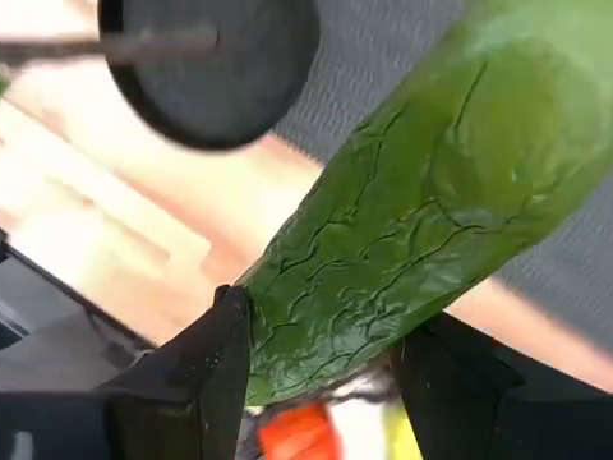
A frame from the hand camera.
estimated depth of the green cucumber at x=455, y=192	6.6 cm
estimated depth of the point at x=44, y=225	46.5 cm
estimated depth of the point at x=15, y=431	3.2 cm
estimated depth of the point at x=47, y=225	46.3 cm
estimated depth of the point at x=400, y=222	7.3 cm
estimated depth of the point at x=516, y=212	6.5 cm
